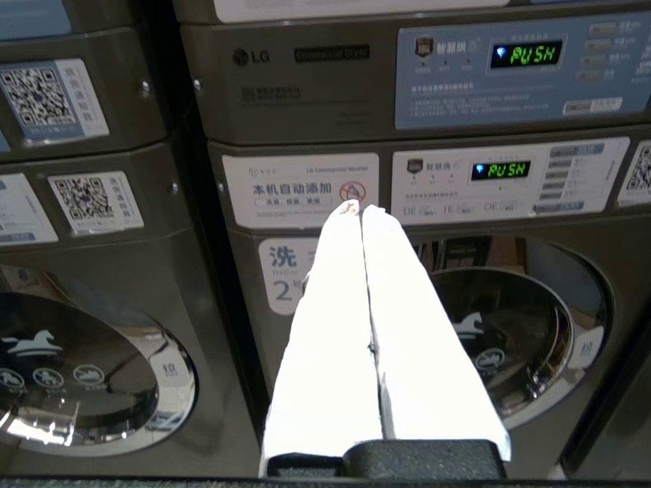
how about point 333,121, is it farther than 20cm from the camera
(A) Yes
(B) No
(A) Yes

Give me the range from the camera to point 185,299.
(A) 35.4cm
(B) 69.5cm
(B) 69.5cm

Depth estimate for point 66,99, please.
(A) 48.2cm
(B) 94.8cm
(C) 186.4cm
(A) 48.2cm

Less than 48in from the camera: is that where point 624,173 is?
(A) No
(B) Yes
(B) Yes

